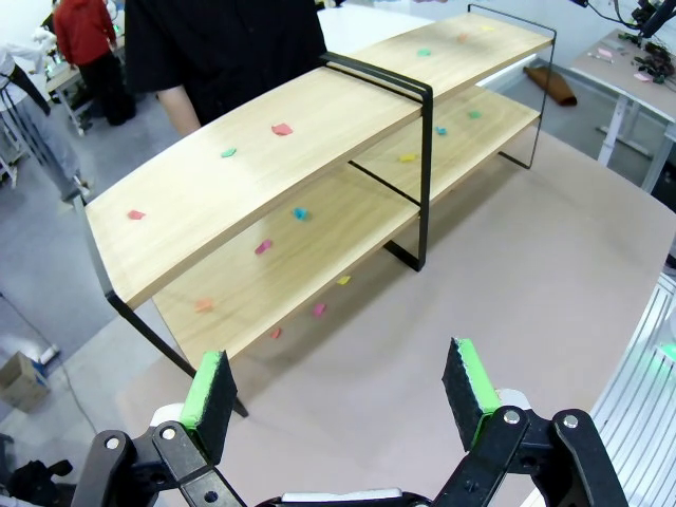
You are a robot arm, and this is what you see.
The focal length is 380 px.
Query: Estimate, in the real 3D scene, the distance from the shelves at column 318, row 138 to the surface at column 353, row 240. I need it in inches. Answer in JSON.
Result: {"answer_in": 7.2}
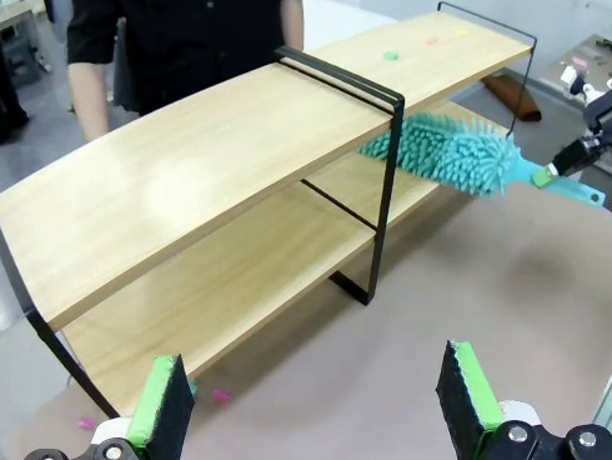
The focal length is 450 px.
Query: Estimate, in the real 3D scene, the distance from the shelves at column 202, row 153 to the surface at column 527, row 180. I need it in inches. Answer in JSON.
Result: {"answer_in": 18.4}
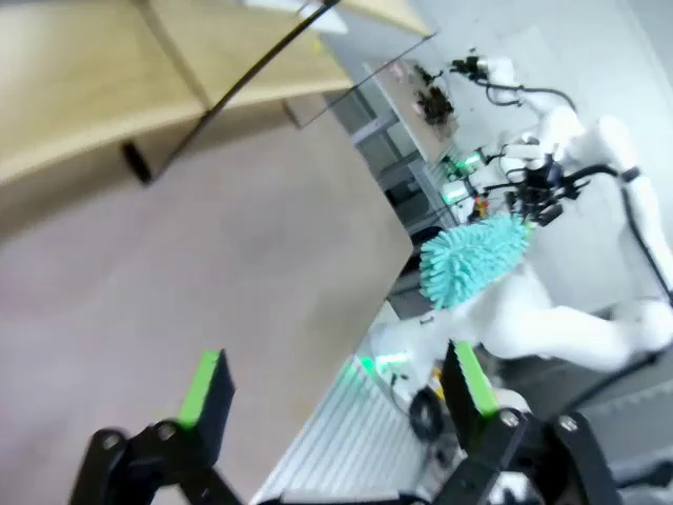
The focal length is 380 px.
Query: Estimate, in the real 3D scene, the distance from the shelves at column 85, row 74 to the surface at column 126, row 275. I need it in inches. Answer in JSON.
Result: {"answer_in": 9.0}
